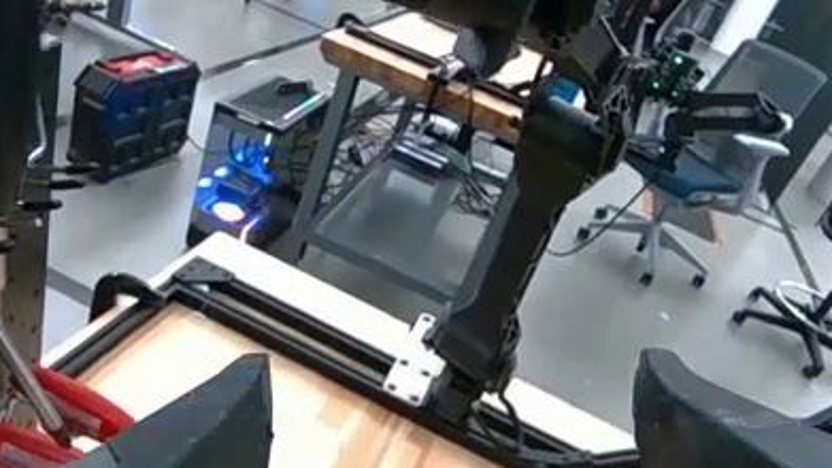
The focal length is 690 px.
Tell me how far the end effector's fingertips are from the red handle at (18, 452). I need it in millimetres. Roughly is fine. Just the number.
279
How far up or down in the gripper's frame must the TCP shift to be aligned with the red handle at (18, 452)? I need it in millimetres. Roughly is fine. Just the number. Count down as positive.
129
